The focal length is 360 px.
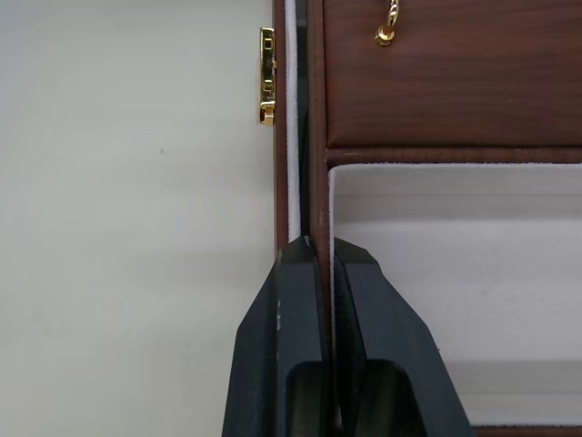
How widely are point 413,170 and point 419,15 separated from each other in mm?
43

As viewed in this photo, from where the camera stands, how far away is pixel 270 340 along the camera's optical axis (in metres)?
0.063

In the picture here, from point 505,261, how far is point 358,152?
69 mm

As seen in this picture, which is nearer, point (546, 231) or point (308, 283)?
point (308, 283)

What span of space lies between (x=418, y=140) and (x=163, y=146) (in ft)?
0.403

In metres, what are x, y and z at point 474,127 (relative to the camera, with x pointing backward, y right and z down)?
(-0.087, 0.045, -0.022)

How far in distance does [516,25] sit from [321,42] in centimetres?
5.1

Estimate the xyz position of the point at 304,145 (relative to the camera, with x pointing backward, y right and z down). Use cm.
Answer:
(-9.3, 0.3, -1.8)

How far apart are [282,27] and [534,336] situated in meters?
0.122

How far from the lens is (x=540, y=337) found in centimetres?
10.9

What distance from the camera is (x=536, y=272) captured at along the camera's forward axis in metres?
0.116

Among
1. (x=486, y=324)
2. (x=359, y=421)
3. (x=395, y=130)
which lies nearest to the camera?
(x=359, y=421)

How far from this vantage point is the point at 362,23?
92mm

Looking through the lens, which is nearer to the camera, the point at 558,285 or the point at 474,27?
the point at 474,27

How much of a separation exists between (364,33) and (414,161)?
0.036m

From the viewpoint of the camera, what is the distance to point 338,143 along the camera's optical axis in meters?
0.087

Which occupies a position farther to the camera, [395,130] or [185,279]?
[185,279]

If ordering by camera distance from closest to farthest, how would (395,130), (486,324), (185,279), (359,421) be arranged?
1. (359,421)
2. (395,130)
3. (486,324)
4. (185,279)

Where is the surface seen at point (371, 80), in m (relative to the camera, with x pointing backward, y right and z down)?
(-0.089, 0.020, -0.034)

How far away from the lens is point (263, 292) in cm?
7.2

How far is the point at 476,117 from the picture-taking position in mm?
87

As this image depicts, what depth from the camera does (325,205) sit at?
84 millimetres

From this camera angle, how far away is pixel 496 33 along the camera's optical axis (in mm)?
91
